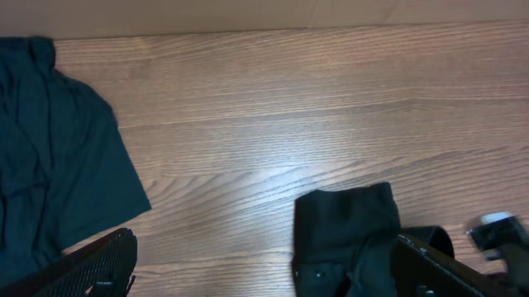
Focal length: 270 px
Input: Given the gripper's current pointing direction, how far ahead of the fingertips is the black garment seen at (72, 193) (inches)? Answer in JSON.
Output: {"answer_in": 9.8}
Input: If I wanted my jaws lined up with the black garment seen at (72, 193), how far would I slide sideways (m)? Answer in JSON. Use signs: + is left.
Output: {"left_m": 0.283}
